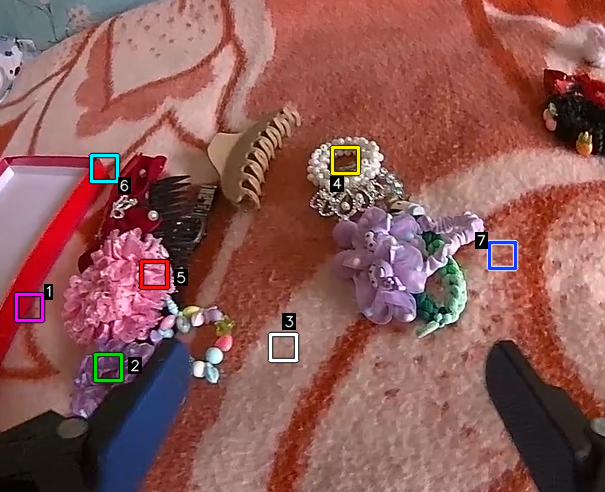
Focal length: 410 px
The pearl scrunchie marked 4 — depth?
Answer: 315 mm.
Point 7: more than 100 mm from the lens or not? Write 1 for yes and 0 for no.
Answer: 1
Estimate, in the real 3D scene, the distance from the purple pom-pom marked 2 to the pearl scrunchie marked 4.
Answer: 225 mm.
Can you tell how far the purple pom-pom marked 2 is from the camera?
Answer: 219 mm.
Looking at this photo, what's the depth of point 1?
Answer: 305 mm.
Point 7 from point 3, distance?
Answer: 138 mm.
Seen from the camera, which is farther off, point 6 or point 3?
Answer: Point 6.
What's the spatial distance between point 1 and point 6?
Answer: 155 mm.
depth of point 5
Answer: 258 mm.
